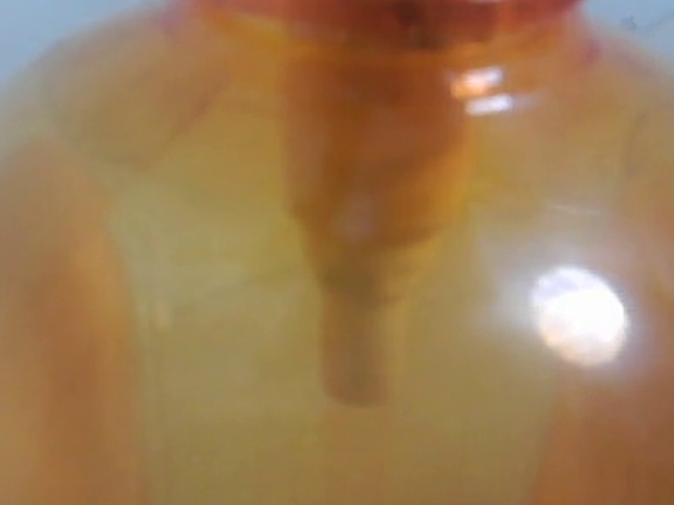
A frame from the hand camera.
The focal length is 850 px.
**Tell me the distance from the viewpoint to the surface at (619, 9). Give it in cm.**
Roughly 38.5 centimetres.

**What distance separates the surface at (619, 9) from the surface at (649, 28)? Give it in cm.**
Estimated: 1.8 centimetres.

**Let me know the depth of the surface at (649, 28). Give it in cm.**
About 39.0 centimetres from the camera.

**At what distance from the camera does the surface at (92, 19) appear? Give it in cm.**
It's roughly 37.4 centimetres from the lens.

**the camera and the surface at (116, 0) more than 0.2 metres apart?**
yep

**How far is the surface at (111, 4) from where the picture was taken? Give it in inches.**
Roughly 14.6 inches.

